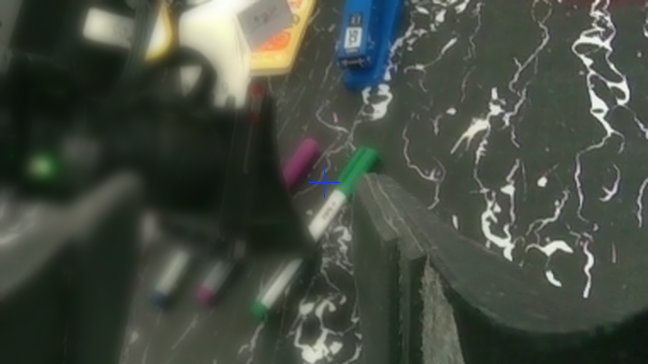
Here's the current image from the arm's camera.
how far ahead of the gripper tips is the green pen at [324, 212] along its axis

15.5 centimeters

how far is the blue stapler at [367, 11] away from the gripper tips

40.2 centimeters

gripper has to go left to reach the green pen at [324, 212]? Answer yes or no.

No

